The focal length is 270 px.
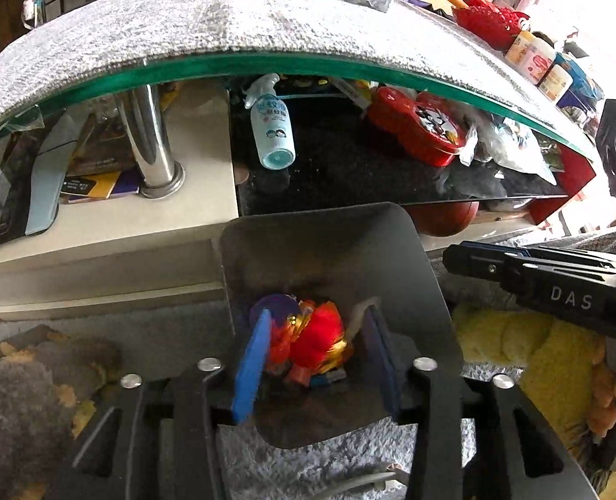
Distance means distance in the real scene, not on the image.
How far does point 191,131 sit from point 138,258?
0.16 m

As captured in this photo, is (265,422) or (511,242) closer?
(265,422)

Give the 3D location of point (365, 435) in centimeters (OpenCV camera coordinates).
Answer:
(9.1, 30.6, 36.1)

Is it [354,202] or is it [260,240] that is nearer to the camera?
[260,240]

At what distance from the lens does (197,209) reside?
0.24m

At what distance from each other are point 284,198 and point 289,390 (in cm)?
18.3

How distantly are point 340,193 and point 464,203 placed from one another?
9.09 inches

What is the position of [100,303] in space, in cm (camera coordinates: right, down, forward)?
(-32.0, 8.3, 32.0)

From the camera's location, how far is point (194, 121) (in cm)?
29.1

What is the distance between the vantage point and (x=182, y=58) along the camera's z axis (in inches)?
3.40

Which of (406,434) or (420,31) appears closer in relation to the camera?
(420,31)

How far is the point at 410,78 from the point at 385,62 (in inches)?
0.75

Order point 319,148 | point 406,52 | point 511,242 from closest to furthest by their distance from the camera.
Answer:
1. point 406,52
2. point 319,148
3. point 511,242

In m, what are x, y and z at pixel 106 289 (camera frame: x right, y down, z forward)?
(-0.281, 0.056, 0.297)

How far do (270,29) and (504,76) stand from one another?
27.5cm

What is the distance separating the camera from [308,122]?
337 mm

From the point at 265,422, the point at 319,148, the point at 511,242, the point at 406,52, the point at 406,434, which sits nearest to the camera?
the point at 406,52

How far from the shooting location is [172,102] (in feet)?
0.99

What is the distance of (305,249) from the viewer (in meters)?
0.23

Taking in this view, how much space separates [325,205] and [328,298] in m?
0.11

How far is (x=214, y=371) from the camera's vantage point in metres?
0.07

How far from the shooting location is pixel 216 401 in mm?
65

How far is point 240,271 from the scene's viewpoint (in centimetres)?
21.2
